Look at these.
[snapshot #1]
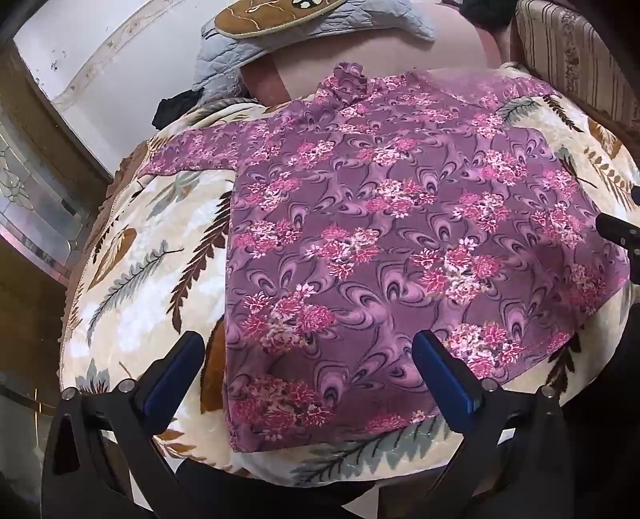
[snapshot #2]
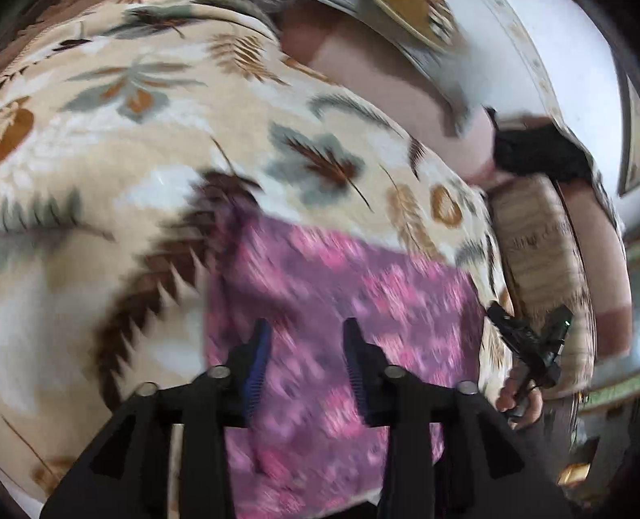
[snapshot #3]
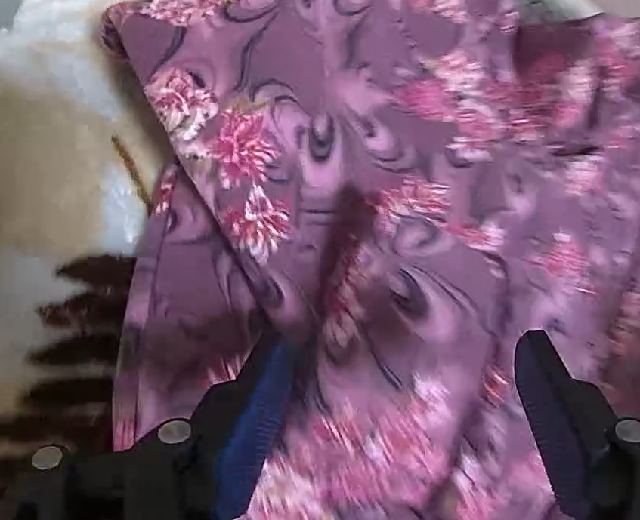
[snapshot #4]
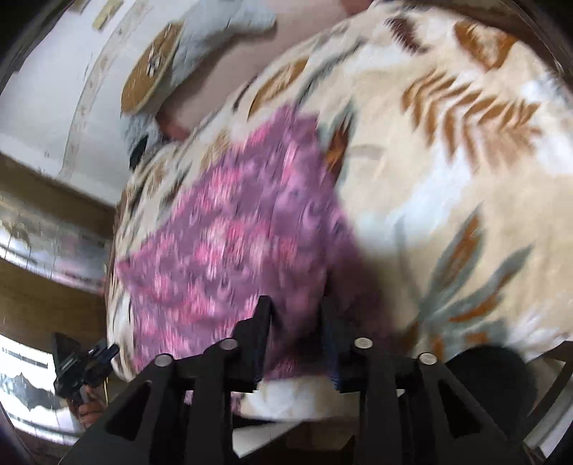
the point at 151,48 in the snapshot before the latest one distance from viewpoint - 14 cm
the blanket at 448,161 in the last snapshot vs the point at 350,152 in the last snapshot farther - The point at 350,152 in the last snapshot
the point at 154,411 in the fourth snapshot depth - 4 cm
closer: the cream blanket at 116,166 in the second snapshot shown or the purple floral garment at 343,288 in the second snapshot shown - The cream blanket
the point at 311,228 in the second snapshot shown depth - 23 cm
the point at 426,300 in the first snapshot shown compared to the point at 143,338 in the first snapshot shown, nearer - The point at 426,300 in the first snapshot shown
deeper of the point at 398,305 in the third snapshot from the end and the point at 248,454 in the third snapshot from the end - The point at 398,305 in the third snapshot from the end
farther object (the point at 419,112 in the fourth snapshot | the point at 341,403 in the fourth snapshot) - The point at 419,112 in the fourth snapshot
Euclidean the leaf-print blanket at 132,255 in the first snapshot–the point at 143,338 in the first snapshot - 17 cm
